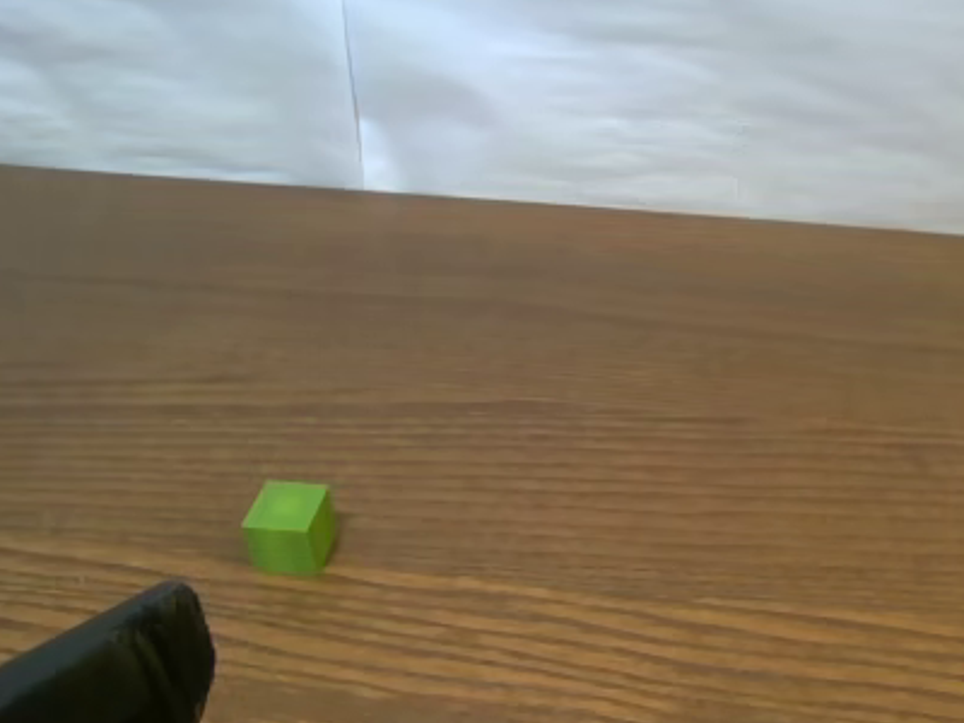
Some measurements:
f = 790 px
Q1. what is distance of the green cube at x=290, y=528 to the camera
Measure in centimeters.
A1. I'd say 31.0 cm.

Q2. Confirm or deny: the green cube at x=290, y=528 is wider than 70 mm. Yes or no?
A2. no

